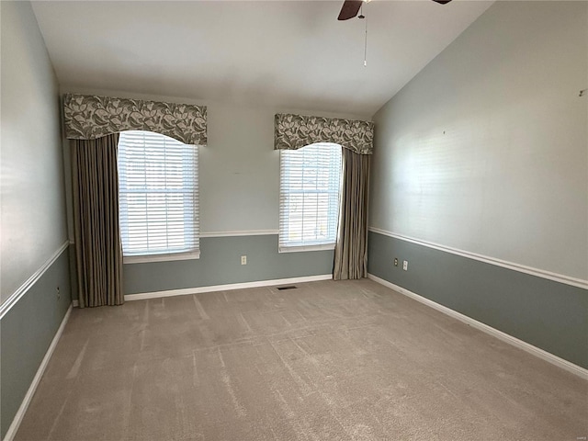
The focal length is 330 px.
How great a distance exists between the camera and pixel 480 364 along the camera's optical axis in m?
2.56

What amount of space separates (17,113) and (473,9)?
3673 millimetres

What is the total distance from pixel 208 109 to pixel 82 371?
9.42ft

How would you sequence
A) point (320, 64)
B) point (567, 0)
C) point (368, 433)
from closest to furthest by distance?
point (368, 433)
point (567, 0)
point (320, 64)

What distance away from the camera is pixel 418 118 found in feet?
12.7

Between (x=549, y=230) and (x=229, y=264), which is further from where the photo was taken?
(x=229, y=264)

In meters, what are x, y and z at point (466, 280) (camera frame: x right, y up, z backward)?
(1.74, -0.61, -3.33)

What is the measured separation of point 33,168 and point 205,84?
1.90 meters

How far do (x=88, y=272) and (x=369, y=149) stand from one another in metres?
3.75

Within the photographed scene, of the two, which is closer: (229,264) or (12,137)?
(12,137)

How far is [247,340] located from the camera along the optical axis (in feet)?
9.46

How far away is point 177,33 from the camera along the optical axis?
2.84m

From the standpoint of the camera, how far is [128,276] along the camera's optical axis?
373 centimetres

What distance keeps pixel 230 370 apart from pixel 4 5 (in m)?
2.61

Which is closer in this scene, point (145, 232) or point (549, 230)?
point (549, 230)

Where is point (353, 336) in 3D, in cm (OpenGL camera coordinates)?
(54, -105, -299)

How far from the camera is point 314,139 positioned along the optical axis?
4.29m

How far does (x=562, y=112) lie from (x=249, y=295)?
3.46 meters

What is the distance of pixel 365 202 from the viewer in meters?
4.73

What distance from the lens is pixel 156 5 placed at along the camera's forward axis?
8.39 feet

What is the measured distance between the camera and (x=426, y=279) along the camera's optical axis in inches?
150

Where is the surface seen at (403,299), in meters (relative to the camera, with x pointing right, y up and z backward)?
(1.33, -0.95, -3.99)

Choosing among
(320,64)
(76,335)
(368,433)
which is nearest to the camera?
(368,433)
